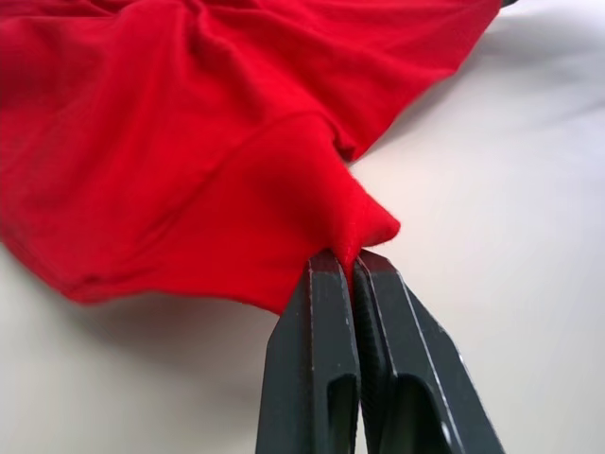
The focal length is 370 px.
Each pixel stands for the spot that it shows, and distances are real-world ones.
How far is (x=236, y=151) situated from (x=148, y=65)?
90mm

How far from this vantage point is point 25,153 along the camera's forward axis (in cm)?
17.7

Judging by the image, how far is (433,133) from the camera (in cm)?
24.0

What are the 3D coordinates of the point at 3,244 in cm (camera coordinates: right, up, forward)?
(-12.9, -0.8, 15.8)

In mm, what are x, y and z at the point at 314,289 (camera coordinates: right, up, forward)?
(2, -12, 69)

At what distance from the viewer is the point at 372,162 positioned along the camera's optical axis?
217mm

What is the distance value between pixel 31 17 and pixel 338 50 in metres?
0.175

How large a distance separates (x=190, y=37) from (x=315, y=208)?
0.160 m

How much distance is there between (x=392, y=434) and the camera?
2.39 inches

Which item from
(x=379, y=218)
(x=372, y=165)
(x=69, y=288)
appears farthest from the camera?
(x=372, y=165)

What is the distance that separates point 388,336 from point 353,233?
0.031 m

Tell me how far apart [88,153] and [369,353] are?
15.8 centimetres

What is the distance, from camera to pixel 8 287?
0.150m

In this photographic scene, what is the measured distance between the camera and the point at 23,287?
150 mm

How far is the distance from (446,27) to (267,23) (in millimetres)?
121

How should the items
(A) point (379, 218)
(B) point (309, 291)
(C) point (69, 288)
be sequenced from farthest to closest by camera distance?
(C) point (69, 288), (A) point (379, 218), (B) point (309, 291)

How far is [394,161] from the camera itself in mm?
221

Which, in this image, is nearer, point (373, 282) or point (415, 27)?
point (373, 282)

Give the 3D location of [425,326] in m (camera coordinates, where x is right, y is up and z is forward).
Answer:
(0.021, -0.018, 0.065)

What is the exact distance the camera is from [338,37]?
0.226m

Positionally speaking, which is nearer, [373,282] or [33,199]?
[373,282]

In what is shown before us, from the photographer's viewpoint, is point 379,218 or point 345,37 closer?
point 379,218

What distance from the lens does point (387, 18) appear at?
238 millimetres
